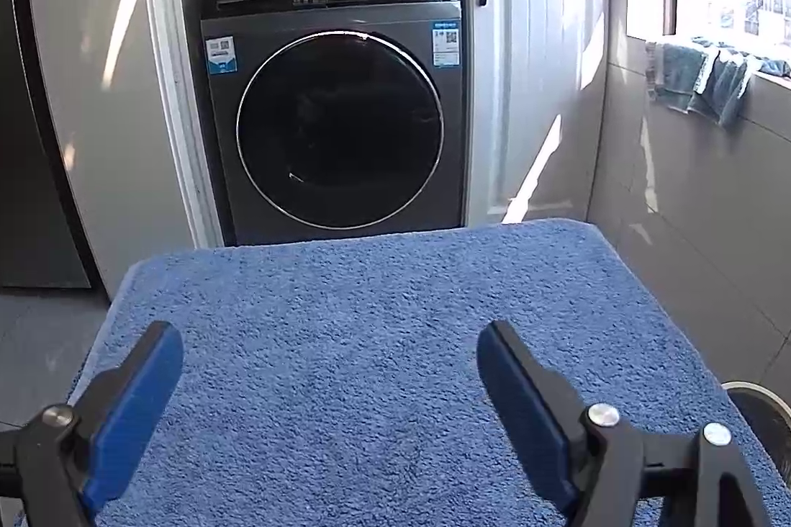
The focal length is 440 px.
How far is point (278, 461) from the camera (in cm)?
27.9
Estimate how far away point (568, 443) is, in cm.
6.5
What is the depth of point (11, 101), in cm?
94.3
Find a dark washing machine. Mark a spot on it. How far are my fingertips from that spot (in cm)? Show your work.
Where the fingertips would meet: at (329, 320), depth: about 13.1 cm
Dark washing machine: at (335, 68), depth: about 95.0 cm
Ahead = object depth - fingertip depth = 95.0 - 13.1 = 81.9 cm
Right of the fingertips: about 1.1 cm
Down from the fingertips: about -33.7 cm
Distance = sqrt(ahead^2 + right^2 + down^2) = sqrt(81.9^2 + 1.1^2 + (-33.7)^2) = 88.6 cm
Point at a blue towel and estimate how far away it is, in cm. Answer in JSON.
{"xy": [330, 487], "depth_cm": 25.9}
